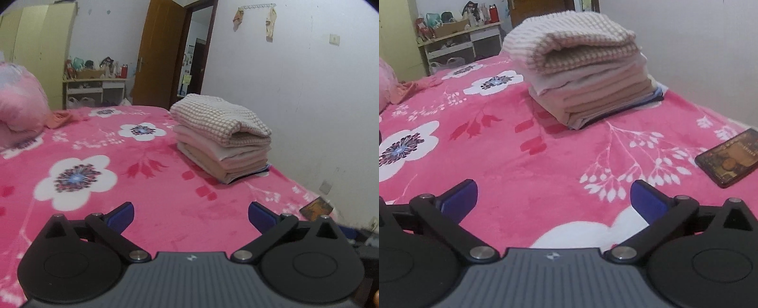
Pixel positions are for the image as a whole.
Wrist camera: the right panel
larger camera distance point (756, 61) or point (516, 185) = Point (756, 61).
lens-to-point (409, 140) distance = 54.1 centimetres.
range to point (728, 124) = 40.3 centimetres.
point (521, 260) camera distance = 5.7 centimetres.
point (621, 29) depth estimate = 42.3 centimetres.
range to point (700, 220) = 8.1 centimetres.
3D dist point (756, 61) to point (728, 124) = 76.5 centimetres.
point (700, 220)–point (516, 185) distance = 31.1 centimetres.
